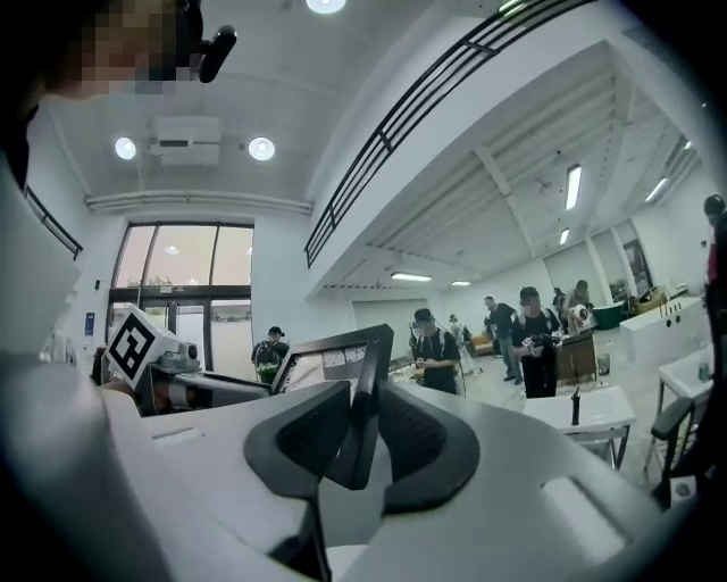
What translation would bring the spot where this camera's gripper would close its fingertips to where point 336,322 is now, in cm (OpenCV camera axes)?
(-63.4, 63.6, 403.8)

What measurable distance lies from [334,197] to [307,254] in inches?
69.72

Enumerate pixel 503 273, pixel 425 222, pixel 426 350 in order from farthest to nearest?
pixel 503 273, pixel 425 222, pixel 426 350

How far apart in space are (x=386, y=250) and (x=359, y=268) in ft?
2.714

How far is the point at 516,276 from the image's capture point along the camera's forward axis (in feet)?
13.644

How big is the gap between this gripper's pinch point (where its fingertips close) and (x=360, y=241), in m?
2.041

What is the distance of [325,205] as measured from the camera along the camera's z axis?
340.3 centimetres

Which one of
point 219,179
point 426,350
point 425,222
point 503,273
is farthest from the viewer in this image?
point 503,273

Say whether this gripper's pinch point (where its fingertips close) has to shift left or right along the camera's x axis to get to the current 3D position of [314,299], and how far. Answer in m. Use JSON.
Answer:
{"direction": "left", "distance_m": 1.152}

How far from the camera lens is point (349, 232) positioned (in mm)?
2083

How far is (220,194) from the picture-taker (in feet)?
9.334

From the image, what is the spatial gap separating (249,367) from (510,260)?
7348 mm

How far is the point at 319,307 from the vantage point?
4003mm

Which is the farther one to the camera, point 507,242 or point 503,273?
point 503,273

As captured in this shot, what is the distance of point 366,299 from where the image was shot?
4.781 metres

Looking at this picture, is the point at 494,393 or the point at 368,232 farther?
the point at 494,393

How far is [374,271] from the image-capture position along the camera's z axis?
11.903 ft

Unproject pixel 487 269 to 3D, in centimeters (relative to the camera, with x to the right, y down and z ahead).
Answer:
(401.7, -78.2, 477.2)

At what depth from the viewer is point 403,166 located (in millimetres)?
1282

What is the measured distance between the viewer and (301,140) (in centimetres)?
288.5

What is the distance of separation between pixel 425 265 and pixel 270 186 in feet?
14.292

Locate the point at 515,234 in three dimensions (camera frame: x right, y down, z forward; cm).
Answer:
(313.1, -122.6, 273.3)

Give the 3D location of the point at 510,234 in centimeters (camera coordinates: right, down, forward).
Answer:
(299.5, -120.9, 273.7)

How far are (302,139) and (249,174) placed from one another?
1.558 metres

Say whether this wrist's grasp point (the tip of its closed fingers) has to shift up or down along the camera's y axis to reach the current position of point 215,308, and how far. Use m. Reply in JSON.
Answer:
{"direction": "down", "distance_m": 0.246}

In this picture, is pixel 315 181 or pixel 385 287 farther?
pixel 385 287

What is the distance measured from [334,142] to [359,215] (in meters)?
2.209
